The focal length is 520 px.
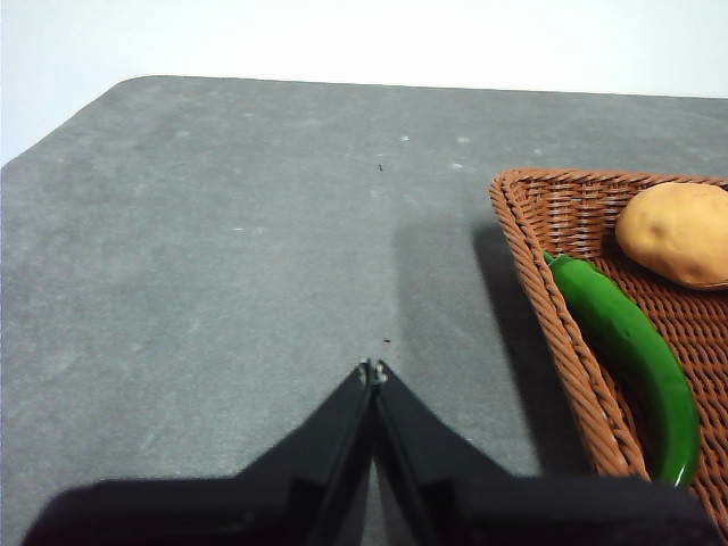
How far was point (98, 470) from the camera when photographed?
0.755 feet

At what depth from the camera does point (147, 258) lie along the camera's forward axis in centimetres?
36.1

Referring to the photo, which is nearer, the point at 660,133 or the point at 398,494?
the point at 398,494

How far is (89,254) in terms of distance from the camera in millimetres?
362

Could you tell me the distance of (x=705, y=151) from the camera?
57.5 cm

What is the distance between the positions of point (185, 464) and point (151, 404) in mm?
42

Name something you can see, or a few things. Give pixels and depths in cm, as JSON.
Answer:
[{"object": "green pepper", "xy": [633, 347], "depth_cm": 25.5}]

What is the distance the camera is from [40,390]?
0.26 metres

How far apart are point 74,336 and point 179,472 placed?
11.9 cm

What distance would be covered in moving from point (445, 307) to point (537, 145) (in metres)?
0.32

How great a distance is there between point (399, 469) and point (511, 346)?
0.767 feet

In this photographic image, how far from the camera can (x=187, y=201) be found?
16.90 inches

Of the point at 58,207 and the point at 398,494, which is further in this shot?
the point at 58,207

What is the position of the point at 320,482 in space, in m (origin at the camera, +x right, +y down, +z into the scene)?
(-0.007, 0.030, 0.074)

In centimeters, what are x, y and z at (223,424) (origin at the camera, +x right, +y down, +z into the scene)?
(-7.3, 7.4, 25.3)

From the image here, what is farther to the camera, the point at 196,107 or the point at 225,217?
the point at 196,107

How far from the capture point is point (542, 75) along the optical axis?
728 mm

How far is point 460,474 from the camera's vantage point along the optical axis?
7.8 centimetres
